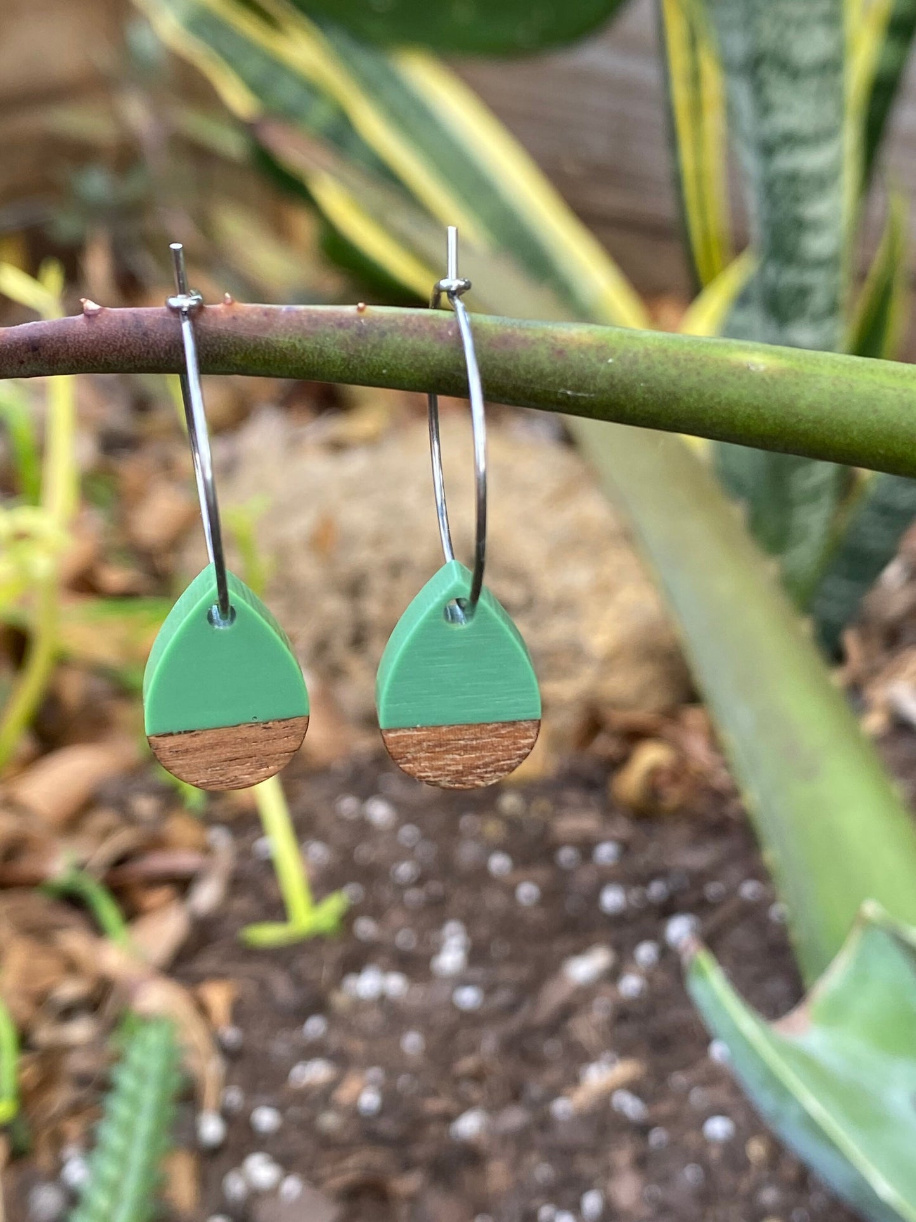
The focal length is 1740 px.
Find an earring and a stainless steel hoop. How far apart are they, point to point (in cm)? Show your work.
Earring: at (458, 637), depth ≈ 13.1 cm
Stainless steel hoop: at (475, 419), depth ≈ 12.3 cm
Gap in the image plane ≈ 1.6 cm
Depth gap = 13.1 - 12.3 = 0.8 cm
Distance = sqrt(gap in the image plane^2 + depth gap^2) = sqrt(1.6^2 + 0.8^2) = 1.8 cm
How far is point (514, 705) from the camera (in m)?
0.133
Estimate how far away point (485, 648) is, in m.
0.132
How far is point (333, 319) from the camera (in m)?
0.121
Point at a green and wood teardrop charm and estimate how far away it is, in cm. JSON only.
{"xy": [224, 689], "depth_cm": 13.1}
